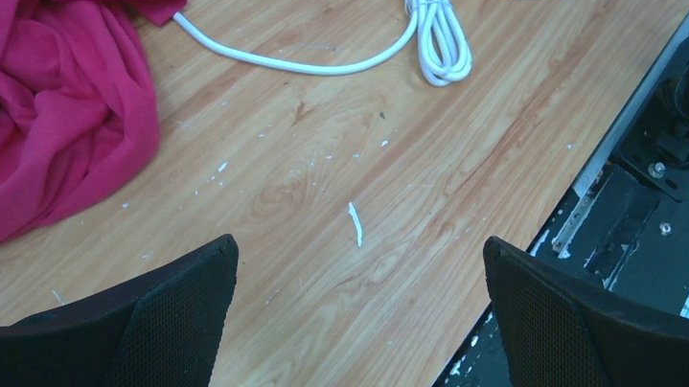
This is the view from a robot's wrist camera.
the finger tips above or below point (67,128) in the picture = below
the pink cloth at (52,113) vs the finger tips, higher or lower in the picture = higher
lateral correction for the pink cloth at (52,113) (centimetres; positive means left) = 20
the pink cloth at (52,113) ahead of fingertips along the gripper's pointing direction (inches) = 5
